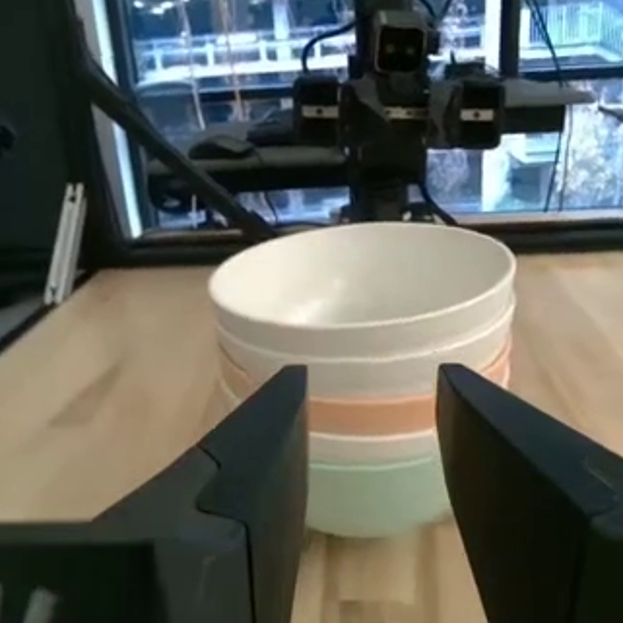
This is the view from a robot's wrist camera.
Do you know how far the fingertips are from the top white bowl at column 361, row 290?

26.5 centimetres

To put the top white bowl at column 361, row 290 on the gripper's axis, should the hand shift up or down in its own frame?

down

